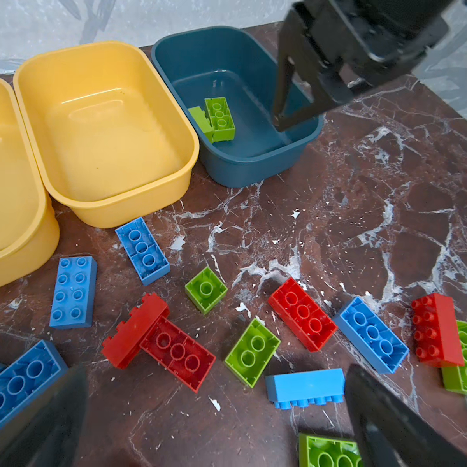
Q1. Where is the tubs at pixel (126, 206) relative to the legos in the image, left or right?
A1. left

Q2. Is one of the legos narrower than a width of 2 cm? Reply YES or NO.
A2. NO

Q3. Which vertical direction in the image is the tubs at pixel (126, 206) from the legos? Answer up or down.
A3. up

